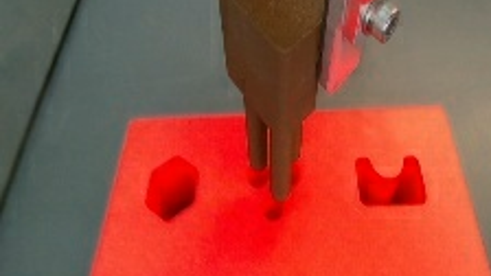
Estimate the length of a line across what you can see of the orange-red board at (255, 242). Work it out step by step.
True size: about 22.7 cm
Edges: (101, 242), (481, 242)
Apparent size = 481 - 101 = 380 px
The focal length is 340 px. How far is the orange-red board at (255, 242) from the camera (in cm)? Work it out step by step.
Depth = focal length * true size / apparent size = 340 * 22.7 / 380 = 20.3 cm
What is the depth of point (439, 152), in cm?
22.7
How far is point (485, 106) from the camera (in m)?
0.303
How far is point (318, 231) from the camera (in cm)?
20.6
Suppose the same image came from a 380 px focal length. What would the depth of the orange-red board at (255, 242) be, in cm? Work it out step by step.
Depth = focal length * true size / apparent size = 380 * 22.7 / 380 = 22.7 cm
